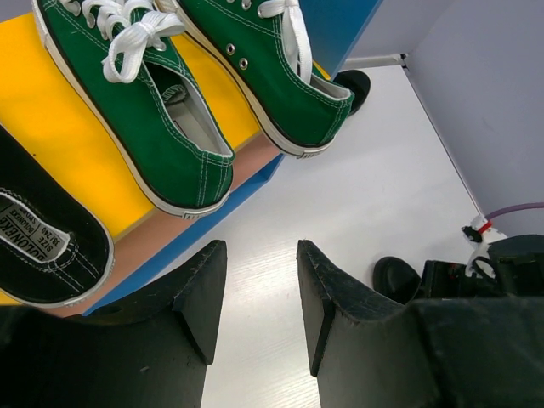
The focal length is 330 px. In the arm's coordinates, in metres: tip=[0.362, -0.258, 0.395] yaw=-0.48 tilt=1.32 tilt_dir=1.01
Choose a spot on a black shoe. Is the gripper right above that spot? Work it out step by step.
Black shoe: at (55, 246)
Where the gripper would land: (199, 321)
Error right in the picture ~ -0.098 m
Error up in the picture ~ 0.006 m
Picture right, in the arm's axes = (cos(yaw), sin(yaw)) = (cos(-0.48), sin(-0.48)) = (0.887, -0.462)
Picture up, in the arm's axes = (-sin(yaw), cos(yaw)) = (0.462, 0.887)
Move = error right * picture right + error up * picture up = -0.098 * (0.887, -0.462) + 0.006 * (0.462, 0.887) = (-0.084, 0.051) m
Target = tip + move = (0.362, -0.258) + (-0.084, 0.051) = (0.278, -0.207) m
Length of the move = sqrt((-0.084)**2 + 0.051**2) = 0.098 m
Lined up (within 0.02 m)? 0.098 >= 0.02, so no
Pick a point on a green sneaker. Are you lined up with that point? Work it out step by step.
Green sneaker: at (155, 115)
Where the gripper would land: (199, 321)
Error right in the picture ~ -0.061 m
Error up in the picture ~ 0.101 m
Picture right, in the arm's axes = (cos(yaw), sin(yaw)) = (cos(-0.48), sin(-0.48)) = (0.887, -0.462)
Picture up, in the arm's axes = (-sin(yaw), cos(yaw)) = (0.462, 0.887)
Move = error right * picture right + error up * picture up = -0.061 * (0.887, -0.462) + 0.101 * (0.462, 0.887) = (-0.007, 0.118) m
Target = tip + move = (0.362, -0.258) + (-0.007, 0.118) = (0.355, -0.140) m
Length of the move = sqrt((-0.007)**2 + 0.118**2) = 0.118 m
Lined up (within 0.02 m)? 0.118 >= 0.02, so no
